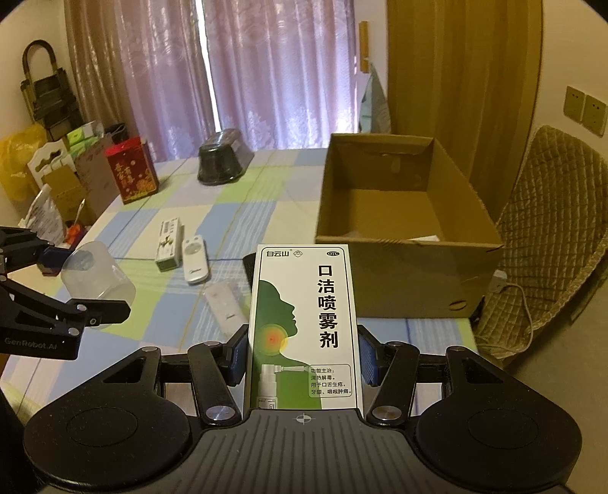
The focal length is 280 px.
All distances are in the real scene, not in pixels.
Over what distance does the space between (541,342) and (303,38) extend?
5.473 ft

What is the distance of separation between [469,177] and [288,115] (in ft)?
3.57

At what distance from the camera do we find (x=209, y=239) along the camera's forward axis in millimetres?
506

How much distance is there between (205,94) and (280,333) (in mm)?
1681

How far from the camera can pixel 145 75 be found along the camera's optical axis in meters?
1.23

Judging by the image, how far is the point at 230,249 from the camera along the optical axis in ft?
1.58

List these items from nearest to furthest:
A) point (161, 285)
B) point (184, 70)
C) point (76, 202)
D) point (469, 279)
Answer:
point (469, 279) < point (161, 285) < point (76, 202) < point (184, 70)

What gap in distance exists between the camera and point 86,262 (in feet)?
0.60

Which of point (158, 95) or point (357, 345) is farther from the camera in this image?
point (158, 95)

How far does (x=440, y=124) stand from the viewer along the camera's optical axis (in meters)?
0.68

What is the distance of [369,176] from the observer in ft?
1.84

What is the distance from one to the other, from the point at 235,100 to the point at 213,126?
0.20 meters

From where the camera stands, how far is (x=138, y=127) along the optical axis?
146.0cm

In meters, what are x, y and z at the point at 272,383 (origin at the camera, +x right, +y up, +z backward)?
(-0.013, -0.051, -0.111)

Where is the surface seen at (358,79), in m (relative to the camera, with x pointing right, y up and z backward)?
(0.272, 0.919, -1.197)

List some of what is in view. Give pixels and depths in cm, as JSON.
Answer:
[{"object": "open brown box", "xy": [395, 262], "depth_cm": 28.7}, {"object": "checked table", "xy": [243, 198], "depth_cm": 60.3}, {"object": "green medicine box", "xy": [302, 323], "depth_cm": 12.7}]

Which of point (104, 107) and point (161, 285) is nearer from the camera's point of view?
point (161, 285)

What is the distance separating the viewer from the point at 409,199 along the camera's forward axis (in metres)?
0.55
